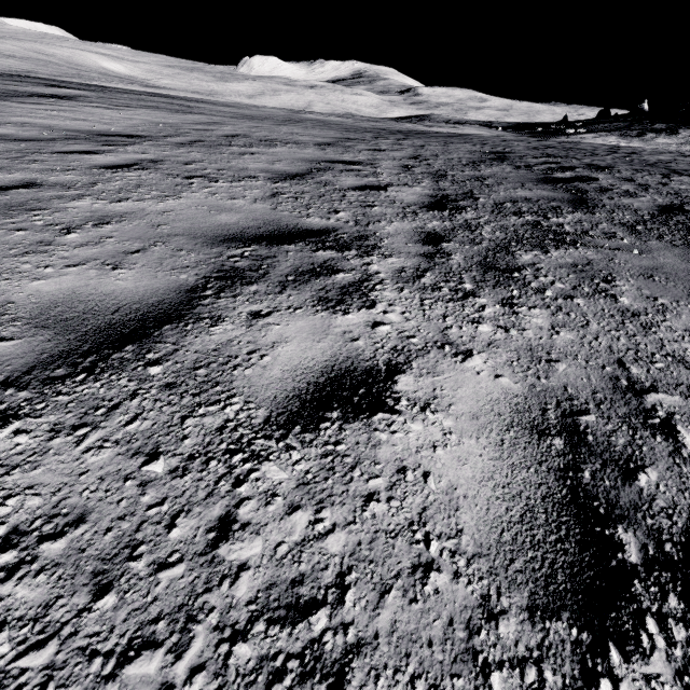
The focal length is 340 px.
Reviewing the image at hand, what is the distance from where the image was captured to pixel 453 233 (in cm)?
357

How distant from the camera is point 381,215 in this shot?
3.85m

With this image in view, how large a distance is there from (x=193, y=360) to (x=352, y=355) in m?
0.78

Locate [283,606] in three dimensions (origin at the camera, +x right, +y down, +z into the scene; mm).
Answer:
(-170, 718, 947)

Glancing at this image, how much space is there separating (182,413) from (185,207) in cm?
273

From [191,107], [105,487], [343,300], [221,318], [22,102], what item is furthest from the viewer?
[191,107]

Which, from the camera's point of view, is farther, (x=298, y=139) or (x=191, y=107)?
(x=191, y=107)

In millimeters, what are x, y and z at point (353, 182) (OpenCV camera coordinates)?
(118, -2374, 5047)

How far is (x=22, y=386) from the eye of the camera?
4.63ft

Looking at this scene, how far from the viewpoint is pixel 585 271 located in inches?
115

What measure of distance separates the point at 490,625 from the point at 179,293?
2.11 meters

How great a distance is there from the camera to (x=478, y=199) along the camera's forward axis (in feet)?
15.8

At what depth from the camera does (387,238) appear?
3.24 metres

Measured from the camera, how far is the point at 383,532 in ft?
3.71

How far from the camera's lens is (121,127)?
7.15 meters

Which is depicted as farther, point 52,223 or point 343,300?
point 52,223

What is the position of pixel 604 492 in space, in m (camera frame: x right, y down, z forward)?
(1.01, 0.57, 1.34)

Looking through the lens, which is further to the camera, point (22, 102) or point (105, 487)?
point (22, 102)

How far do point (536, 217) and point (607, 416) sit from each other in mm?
3372

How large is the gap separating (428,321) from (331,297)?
2.09 ft

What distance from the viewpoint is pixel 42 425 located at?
1287mm

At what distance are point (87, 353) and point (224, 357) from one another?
0.61 metres

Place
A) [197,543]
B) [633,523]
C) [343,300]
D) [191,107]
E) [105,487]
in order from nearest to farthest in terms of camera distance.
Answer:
[197,543], [105,487], [633,523], [343,300], [191,107]
